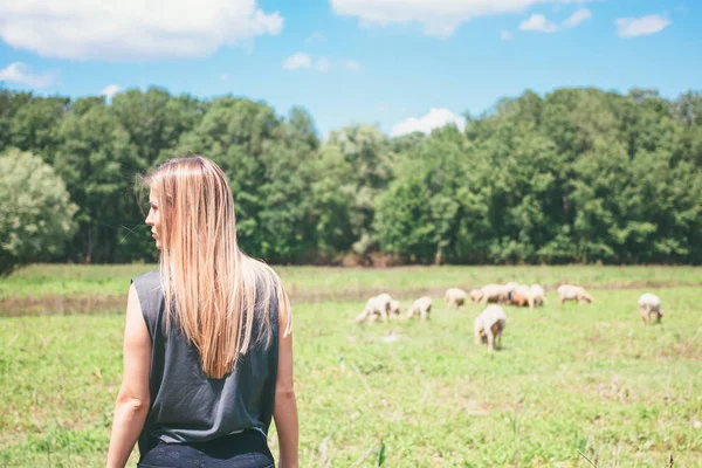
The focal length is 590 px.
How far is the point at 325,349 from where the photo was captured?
48.6ft

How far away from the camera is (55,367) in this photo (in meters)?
12.3

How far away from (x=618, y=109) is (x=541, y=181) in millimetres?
11979

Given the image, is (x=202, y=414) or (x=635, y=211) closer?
(x=202, y=414)

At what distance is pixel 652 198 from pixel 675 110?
21.8 meters

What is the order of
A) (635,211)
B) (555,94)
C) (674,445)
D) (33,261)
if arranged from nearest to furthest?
(674,445) → (33,261) → (635,211) → (555,94)

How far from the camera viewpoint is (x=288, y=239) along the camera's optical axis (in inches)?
2314

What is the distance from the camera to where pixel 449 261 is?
60.6 metres

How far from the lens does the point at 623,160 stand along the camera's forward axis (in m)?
52.8

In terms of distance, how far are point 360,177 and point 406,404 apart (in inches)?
2236

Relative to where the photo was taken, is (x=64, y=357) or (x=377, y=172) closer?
(x=64, y=357)

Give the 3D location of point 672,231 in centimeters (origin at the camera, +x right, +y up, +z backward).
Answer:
(2949, 27, -5416)

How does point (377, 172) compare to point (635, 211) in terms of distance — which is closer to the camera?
point (635, 211)

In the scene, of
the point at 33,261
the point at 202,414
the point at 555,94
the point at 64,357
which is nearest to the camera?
the point at 202,414

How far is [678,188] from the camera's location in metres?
52.5

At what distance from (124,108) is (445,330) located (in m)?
49.0

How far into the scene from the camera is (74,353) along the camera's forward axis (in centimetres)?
1384

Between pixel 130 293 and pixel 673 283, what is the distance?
3983 centimetres

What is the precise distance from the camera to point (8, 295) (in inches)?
1014

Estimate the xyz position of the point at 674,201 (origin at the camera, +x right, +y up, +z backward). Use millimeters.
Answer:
(29367, 2921, -53531)

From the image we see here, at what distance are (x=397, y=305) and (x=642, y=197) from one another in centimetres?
4053

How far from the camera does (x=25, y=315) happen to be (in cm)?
2227

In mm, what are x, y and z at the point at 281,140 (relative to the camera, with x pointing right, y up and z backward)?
(-7249, 9686, -61406)
